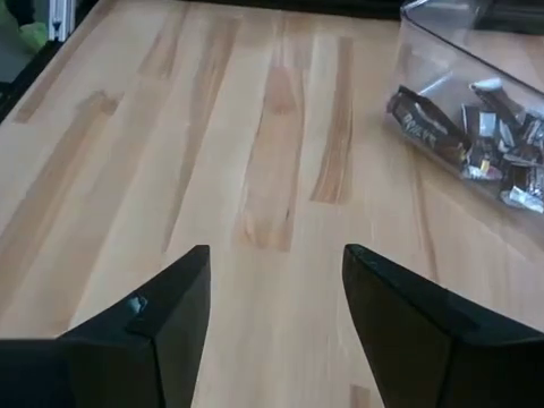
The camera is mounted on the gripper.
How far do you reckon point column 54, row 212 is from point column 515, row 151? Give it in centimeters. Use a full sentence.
The distance from point column 54, row 212 to point column 515, row 151 is 36.7 centimeters.
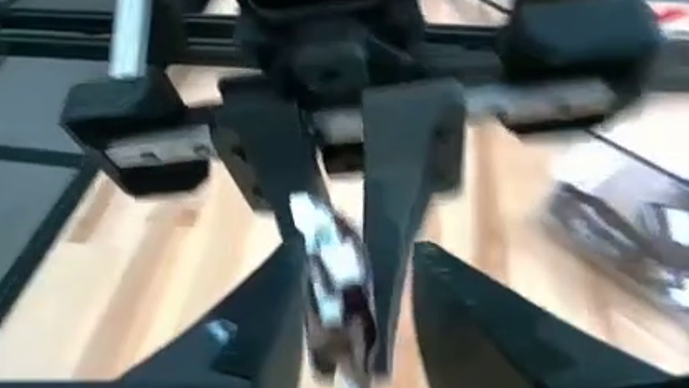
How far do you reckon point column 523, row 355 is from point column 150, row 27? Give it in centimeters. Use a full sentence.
The distance from point column 523, row 355 to point column 150, row 27 is 52.3 centimeters.
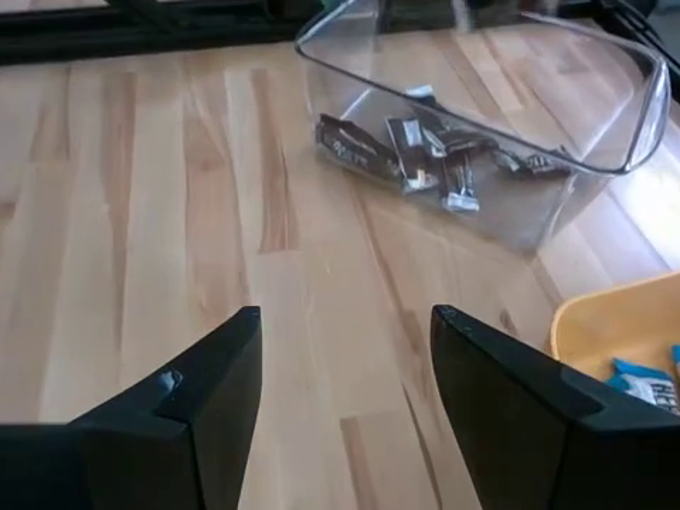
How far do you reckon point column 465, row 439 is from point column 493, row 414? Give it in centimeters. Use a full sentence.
The distance from point column 465, row 439 to point column 493, row 414 is 1.7 centimeters.
